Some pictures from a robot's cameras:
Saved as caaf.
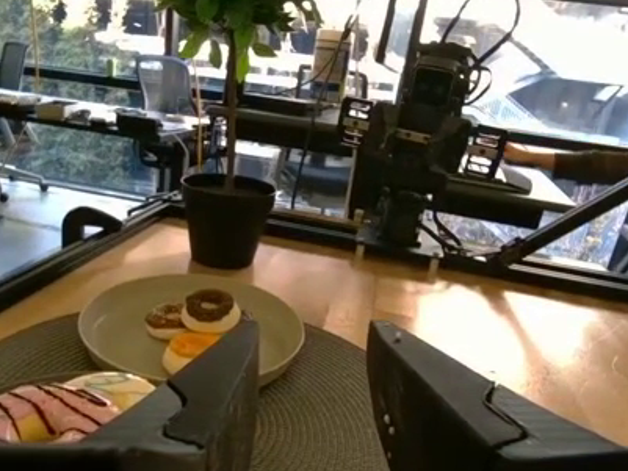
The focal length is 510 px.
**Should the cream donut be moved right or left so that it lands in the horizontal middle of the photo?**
Right.

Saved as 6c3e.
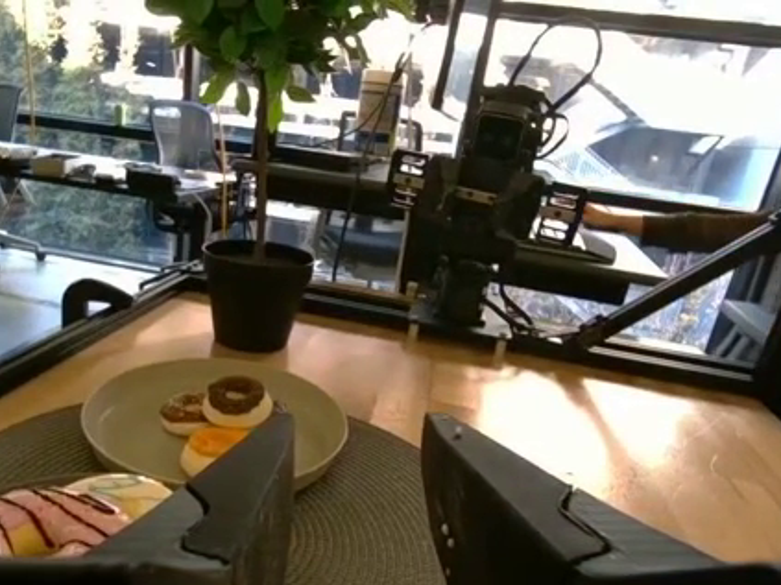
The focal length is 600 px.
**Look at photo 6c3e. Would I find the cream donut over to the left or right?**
Left.

